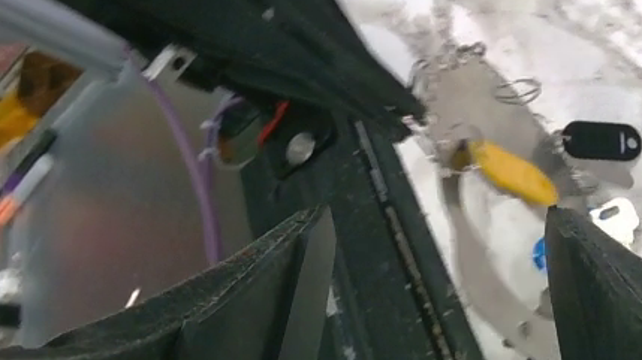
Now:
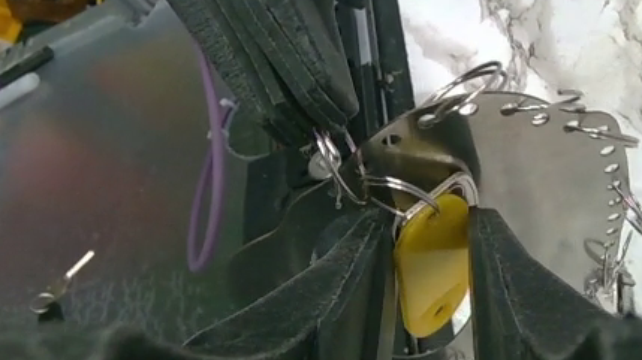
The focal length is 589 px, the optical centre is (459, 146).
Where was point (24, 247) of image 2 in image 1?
[82, 305]
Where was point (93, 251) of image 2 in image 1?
[138, 288]
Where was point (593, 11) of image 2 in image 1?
out of view
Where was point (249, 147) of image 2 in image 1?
[240, 155]
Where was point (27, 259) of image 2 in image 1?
[87, 314]
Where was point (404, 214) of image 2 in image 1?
moved
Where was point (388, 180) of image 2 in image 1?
moved
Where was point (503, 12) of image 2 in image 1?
out of view
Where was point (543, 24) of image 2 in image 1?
out of view
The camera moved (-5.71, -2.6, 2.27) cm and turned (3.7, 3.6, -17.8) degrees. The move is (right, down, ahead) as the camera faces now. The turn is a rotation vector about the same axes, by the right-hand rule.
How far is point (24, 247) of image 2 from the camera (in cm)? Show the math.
Same point in image 1: (82, 305)
Lens distortion: too large to triangulate
Estimated depth ~ 56.2 cm
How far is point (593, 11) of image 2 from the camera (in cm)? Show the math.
Same point in image 1: out of view, so can't triangulate
Estimated depth ~ 45.4 cm
